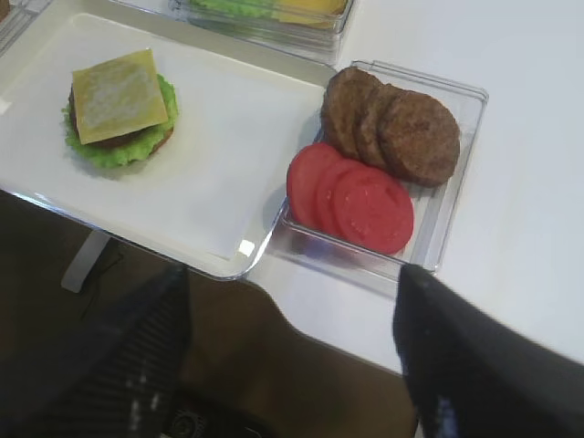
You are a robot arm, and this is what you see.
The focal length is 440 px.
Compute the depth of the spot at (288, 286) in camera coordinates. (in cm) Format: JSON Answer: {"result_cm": 39.3}
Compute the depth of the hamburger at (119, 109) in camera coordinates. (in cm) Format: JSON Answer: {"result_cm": 42.6}
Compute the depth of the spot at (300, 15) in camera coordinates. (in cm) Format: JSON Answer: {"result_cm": 48.4}
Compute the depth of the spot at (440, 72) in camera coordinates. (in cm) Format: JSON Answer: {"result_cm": 49.4}
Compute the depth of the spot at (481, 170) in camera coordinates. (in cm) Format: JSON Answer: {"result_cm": 43.9}
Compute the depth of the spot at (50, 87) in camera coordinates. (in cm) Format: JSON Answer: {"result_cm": 50.2}
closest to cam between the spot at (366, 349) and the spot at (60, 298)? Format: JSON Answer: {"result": "spot at (366, 349)"}
